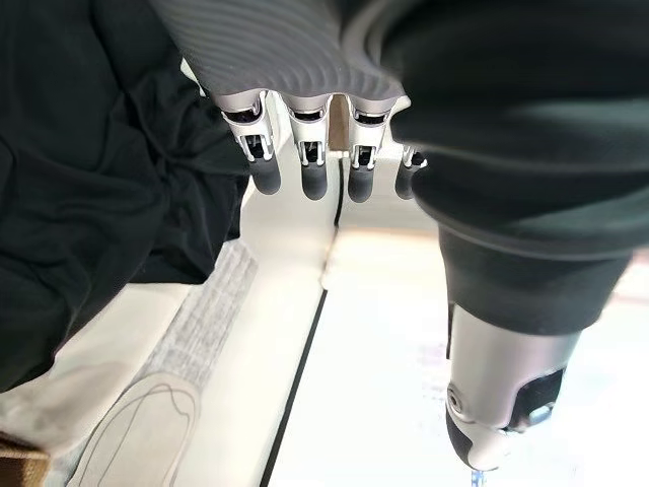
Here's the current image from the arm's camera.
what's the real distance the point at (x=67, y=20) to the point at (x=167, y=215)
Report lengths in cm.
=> About 19 centimeters apart.
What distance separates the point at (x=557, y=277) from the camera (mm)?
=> 51 millimeters, roughly.
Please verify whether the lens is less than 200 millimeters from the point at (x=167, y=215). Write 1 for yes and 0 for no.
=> 0
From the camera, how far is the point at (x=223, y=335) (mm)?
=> Estimated at 1306 millimeters.
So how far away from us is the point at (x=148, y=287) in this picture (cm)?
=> Somewhere near 41 centimeters.
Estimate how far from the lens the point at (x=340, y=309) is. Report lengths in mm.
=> It's about 2417 millimeters away.
